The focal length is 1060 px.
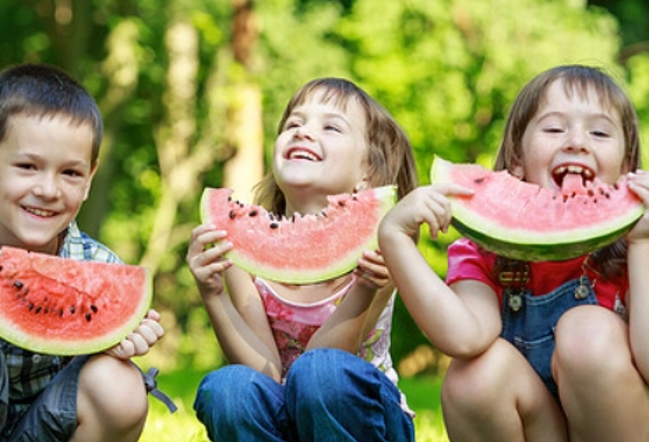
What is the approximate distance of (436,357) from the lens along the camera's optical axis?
57.7 feet

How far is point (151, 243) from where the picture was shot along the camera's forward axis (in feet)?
59.2

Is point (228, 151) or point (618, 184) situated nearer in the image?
point (618, 184)

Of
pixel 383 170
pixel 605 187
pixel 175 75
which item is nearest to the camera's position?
pixel 605 187

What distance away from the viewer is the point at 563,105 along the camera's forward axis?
3278 mm

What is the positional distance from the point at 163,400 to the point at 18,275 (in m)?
0.62

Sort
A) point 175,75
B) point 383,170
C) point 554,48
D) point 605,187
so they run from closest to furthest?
point 605,187
point 383,170
point 554,48
point 175,75

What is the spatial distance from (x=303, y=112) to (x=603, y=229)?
50.1 inches

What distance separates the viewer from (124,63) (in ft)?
57.2

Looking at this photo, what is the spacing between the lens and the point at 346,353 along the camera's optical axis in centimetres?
325

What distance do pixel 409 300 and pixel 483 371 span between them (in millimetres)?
287

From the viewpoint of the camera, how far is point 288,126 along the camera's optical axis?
3806 mm

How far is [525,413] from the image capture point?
9.82 feet

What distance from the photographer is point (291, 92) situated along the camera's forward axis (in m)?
16.1

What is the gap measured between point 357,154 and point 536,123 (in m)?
0.72

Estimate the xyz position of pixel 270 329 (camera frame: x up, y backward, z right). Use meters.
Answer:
(-0.38, -3.67, -0.19)

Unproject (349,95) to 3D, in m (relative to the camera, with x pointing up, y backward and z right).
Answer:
(0.45, -3.82, 0.09)

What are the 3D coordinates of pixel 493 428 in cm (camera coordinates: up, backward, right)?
(-58, -294, 47)

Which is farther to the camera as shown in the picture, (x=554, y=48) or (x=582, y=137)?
(x=554, y=48)

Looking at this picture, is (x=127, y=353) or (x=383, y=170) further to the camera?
(x=383, y=170)

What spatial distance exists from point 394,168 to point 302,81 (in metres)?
12.6

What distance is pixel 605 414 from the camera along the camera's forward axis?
2856 mm

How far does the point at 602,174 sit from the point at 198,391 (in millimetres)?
1437
